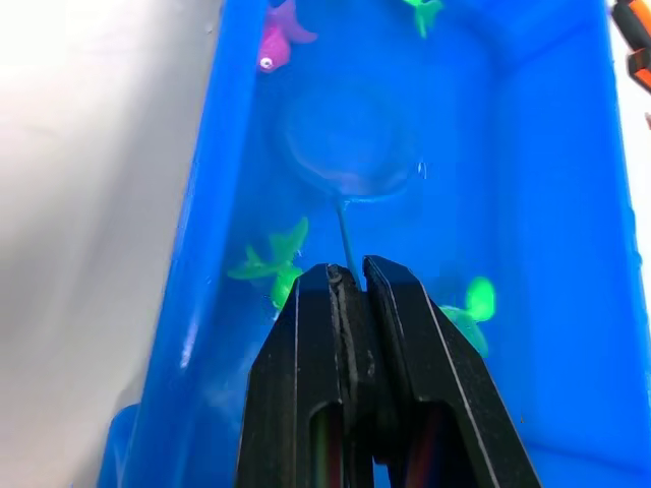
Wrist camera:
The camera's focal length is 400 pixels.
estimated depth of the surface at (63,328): 0.131 m
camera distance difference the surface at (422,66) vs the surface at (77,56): 0.064 m
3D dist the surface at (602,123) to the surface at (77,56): 0.235 m
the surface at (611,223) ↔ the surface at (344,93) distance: 0.136 m
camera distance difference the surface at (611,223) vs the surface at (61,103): 0.031 m
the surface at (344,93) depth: 0.184 m
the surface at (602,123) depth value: 0.190 m
